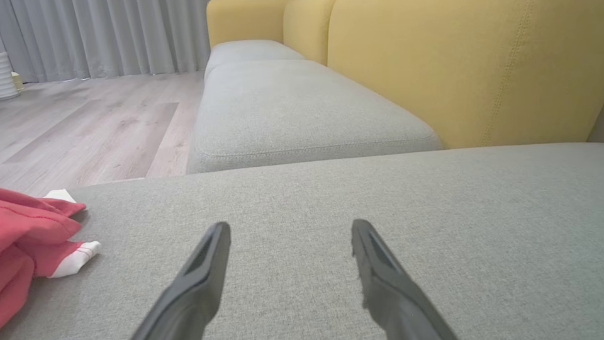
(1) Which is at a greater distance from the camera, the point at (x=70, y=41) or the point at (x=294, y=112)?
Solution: The point at (x=70, y=41).
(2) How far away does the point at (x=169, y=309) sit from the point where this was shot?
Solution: 0.07 m.
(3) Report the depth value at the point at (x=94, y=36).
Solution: 3.21 m.
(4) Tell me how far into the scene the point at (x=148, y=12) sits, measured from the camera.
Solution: 3.24 m.
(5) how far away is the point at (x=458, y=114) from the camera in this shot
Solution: 0.72 m.
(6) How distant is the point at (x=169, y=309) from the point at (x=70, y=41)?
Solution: 4.11 m.
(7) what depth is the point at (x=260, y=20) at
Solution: 2.66 m.
